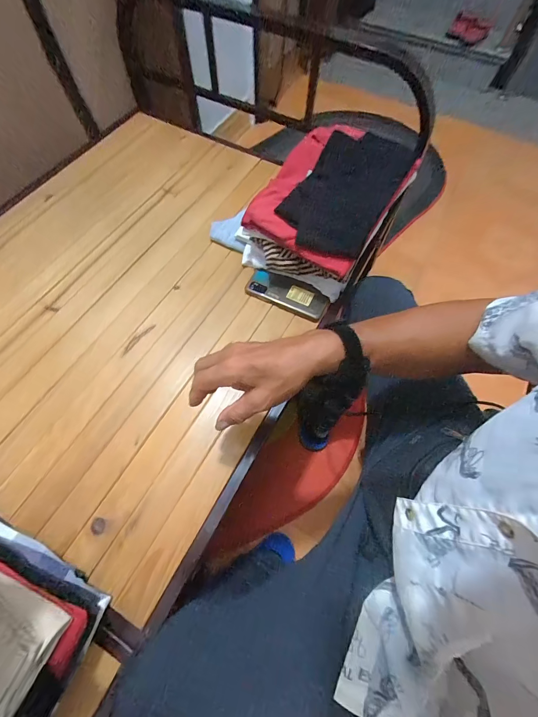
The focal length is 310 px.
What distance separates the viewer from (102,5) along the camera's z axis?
75.6 centimetres

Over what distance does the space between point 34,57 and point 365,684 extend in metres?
1.245

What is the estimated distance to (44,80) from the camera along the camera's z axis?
0.725m

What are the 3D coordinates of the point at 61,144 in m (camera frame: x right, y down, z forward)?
(-0.582, -0.600, 0.866)

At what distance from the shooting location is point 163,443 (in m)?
0.503

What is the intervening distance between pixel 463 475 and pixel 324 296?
41.6 cm

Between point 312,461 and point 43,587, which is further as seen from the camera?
point 312,461

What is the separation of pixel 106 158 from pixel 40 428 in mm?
826

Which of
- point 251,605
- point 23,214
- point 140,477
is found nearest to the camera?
point 251,605

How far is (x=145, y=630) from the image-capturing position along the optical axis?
40.3 cm

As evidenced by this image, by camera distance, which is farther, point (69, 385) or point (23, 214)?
point (23, 214)

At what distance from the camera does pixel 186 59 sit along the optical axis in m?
0.887

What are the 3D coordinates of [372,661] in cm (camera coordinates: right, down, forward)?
(11.5, 33.8, 34.5)

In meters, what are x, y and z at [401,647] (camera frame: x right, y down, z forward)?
(0.140, 0.307, 0.328)

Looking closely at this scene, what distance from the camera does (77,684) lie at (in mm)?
376

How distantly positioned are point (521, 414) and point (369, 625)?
306mm

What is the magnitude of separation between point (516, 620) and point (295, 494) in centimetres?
66.6

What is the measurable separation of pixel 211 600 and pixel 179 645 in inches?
2.25

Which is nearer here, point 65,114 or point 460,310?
point 460,310

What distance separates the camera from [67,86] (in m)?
0.746

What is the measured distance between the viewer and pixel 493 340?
1.027ft

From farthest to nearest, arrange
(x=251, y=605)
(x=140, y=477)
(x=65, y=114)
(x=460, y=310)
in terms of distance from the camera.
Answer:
(x=65, y=114) > (x=140, y=477) > (x=251, y=605) > (x=460, y=310)

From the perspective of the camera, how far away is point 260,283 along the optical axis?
0.627 metres
